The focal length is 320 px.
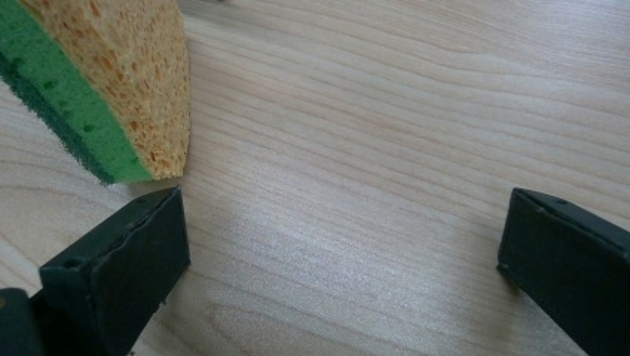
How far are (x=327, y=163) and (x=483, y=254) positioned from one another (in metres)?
0.057

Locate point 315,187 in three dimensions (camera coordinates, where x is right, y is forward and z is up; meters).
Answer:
(0.000, 0.108, -0.003)

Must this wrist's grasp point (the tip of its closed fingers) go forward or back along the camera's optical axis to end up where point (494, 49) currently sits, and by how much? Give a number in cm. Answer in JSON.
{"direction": "forward", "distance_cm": 2.3}

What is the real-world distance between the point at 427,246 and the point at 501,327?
0.094 feet

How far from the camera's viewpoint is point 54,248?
10.0 centimetres

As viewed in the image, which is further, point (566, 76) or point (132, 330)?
point (566, 76)

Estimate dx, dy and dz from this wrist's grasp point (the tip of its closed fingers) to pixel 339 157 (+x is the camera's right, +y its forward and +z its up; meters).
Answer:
(0.000, 0.000, 0.013)

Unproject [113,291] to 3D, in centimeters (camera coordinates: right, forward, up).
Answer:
(-3.6, 5.8, -2.1)

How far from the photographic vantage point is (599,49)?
0.442ft

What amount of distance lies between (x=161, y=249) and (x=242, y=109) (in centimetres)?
6.6

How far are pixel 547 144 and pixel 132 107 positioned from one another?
13.3 centimetres

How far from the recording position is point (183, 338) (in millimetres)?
88

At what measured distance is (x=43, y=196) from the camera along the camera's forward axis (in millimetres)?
107

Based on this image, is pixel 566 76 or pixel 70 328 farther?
pixel 566 76

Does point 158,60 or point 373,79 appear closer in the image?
point 158,60

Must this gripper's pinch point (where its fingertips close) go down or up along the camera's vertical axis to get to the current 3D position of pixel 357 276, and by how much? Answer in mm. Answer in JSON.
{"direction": "down", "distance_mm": 23}

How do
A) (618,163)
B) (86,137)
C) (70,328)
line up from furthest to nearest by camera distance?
(618,163)
(86,137)
(70,328)

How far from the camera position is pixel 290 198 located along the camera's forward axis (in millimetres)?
106

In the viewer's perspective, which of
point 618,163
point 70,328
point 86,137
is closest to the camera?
point 70,328

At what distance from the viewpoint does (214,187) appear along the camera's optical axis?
108 millimetres

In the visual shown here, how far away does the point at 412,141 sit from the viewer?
115mm

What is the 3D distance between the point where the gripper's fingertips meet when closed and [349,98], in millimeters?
39

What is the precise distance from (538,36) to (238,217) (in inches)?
5.75

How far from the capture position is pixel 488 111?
121mm

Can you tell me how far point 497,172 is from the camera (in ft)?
0.361

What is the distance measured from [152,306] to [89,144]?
4.6 cm

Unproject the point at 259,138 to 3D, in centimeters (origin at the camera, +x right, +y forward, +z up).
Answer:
(-2.0, 11.6, 1.4)
